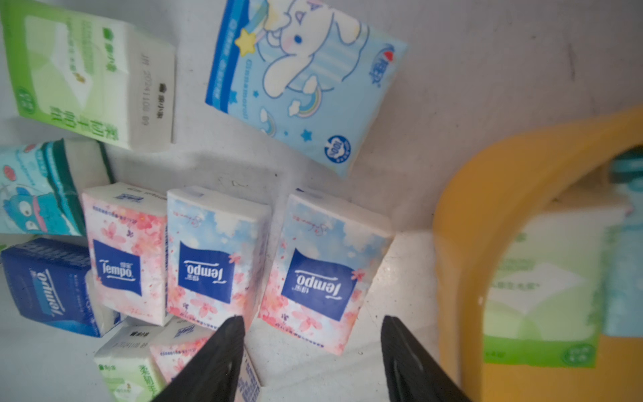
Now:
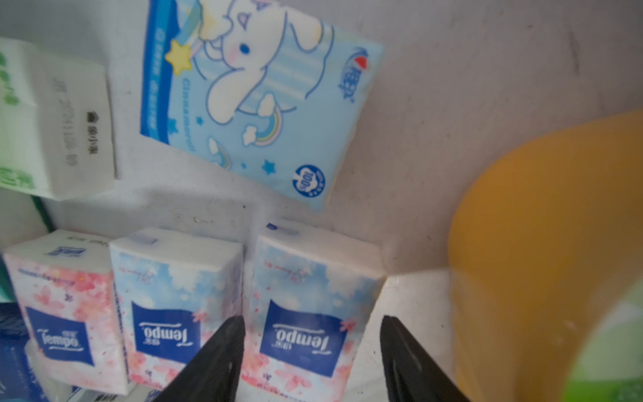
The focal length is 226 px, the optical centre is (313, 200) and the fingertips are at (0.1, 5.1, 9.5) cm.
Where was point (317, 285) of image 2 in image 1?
[336, 238]
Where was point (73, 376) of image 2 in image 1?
[123, 303]
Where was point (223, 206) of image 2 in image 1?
[258, 173]
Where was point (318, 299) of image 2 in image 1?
[335, 250]
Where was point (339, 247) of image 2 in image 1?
[355, 212]
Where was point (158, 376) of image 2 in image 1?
[193, 309]
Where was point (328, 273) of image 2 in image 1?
[345, 229]
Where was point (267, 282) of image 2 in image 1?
[294, 233]
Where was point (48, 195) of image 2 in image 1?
[126, 147]
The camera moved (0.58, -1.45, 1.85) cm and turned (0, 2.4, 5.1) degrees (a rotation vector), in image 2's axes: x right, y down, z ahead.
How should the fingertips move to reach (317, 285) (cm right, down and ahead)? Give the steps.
Same point in image 1: (336, 238)
Lens distortion: small
Corrected for the turn = (336, 238) rotated by (0, -2.4, -5.1) degrees = (330, 236)
Parallax in y = 236 − 285 = -49 px
Pixels from centre = 236 − 200 = 36 px
Depth = (focal length × move down − pixels from centre × move ahead) / parallax = (226 × (-1.45) − 36 × 1.85) / (-49) = (-327.7 − 66.6) / (-49) = -394.3 / (-49) = 8.0 cm
Right of the camera ≈ 0.2 cm
Down from the camera ≈ 2.8 cm
Offset = (right, down, depth) − fingertips = (0.2, 2.8, 8.0) − (0.1, 5.1, 9.5) = (0.1, -2.3, -1.5) cm
Is that point where the fingertips would close? no
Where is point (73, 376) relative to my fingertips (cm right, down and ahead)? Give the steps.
Same point in image 1: (123, 303)
Lens distortion: small
Corrected for the turn = (123, 303) rotated by (0, -2.4, -5.1) degrees = (117, 324)
Parallax in y = 324 − 376 = -52 px
Pixels from centre = 324 − 200 = 124 px
Depth = (focal length × move down − pixels from centre × move ahead) / parallax = (226 × (-1.45) − 124 × 1.85) / (-52) = (-327.7 − 229.4) / (-52) = -557.1 / (-52) = 10.7 cm
Right of the camera ≈ -11.4 cm
Down from the camera ≈ 7.8 cm
Offset = (right, down, depth) − fingertips = (-11.4, 7.8, 10.7) − (0.1, 5.1, 9.5) = (-11.5, 2.7, 1.2) cm
Is that point where the fingertips would close? no
